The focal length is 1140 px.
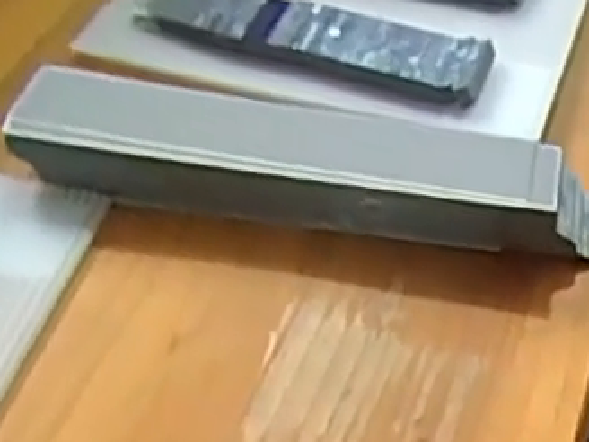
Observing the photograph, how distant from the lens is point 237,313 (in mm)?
309

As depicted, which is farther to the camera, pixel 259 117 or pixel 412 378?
pixel 259 117

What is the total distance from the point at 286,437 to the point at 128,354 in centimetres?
4.9

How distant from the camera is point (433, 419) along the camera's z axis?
0.283 metres

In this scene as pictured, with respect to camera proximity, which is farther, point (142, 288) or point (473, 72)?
point (473, 72)

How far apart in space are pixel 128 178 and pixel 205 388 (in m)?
0.073

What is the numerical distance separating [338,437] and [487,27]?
16.9 centimetres

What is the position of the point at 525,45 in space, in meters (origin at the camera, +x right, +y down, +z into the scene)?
(0.078, -0.060, 0.383)

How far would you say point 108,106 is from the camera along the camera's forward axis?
13.63 inches

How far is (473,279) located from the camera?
31.7 cm

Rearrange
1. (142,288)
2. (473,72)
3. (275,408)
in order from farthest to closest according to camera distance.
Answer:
(473,72) → (142,288) → (275,408)

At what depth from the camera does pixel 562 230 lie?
1.028ft

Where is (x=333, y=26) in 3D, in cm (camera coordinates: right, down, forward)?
(1.3, -6.5, 38.0)

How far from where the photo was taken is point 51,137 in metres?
0.330

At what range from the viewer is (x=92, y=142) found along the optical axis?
32.8 cm

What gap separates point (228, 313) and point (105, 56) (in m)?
0.121

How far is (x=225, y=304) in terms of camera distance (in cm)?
31.1

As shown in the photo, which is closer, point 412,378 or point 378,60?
point 412,378

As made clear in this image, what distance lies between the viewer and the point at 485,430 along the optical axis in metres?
0.281

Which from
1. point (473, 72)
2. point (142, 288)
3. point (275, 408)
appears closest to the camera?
point (275, 408)

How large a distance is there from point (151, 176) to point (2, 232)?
4.4cm

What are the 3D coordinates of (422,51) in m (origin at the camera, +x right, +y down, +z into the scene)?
(0.042, -0.055, 0.370)

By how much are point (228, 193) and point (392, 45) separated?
0.086 m
